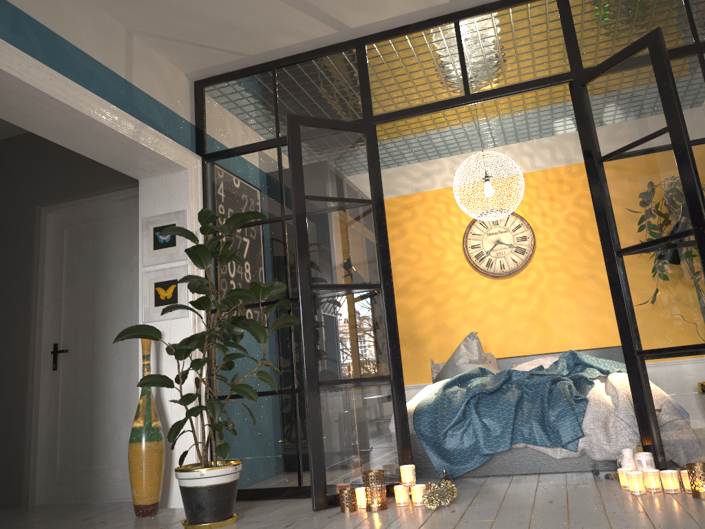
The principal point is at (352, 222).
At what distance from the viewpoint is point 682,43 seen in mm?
3611

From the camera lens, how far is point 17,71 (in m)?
2.98

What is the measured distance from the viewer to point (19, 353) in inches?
188

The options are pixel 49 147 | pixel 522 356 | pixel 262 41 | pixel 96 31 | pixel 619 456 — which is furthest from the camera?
pixel 522 356

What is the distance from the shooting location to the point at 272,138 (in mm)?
4362

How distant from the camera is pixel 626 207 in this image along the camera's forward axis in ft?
11.1

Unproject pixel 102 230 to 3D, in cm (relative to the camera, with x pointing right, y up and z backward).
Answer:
(-203, -6, -494)

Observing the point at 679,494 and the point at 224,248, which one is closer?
the point at 679,494

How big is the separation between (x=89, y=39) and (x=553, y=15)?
2861 mm

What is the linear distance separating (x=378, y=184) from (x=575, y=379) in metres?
1.87

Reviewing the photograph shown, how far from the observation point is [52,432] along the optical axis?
15.2 ft

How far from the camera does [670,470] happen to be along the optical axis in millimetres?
2951

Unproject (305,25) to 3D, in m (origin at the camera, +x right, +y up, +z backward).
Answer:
(-0.32, 1.33, -4.11)

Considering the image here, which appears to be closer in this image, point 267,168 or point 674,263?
point 674,263

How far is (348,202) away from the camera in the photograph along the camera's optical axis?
3.86 metres

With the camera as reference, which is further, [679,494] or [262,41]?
[262,41]

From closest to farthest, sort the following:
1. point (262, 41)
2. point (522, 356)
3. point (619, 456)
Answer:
point (619, 456), point (262, 41), point (522, 356)

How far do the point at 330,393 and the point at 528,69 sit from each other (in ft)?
7.69

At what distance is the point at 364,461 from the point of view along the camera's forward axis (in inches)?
135

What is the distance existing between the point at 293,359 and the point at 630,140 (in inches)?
94.8

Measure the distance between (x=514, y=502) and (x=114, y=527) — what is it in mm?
2164

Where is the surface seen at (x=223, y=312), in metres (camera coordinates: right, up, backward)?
(-0.88, -0.61, -4.18)

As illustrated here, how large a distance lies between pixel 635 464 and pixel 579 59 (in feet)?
7.68
